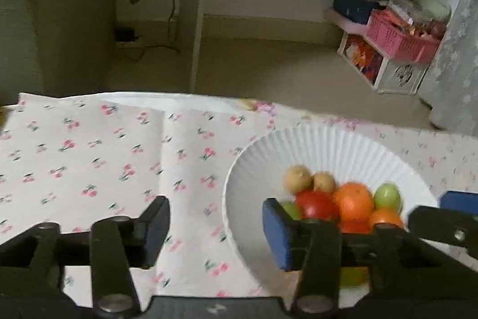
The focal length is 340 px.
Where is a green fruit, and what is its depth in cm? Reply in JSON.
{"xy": [388, 197], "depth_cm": 26.6}
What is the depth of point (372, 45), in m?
1.167
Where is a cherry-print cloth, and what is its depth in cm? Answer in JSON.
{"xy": [69, 162], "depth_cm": 31.3}
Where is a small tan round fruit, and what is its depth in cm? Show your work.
Location: (297, 180)
Edge pixels: (283, 185), (311, 173)
Span in pixels = √((311 - 283)² + (185 - 173)²) = 30 px
Physical span ≈ 2.6 cm
Depth = focal length · physical span / span in pixels = 340 · 2.6 / 30 = 29.5 cm
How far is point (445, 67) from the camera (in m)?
0.973
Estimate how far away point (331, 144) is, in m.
0.330
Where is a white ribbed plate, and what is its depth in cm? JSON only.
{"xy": [350, 156], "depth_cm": 32.5}
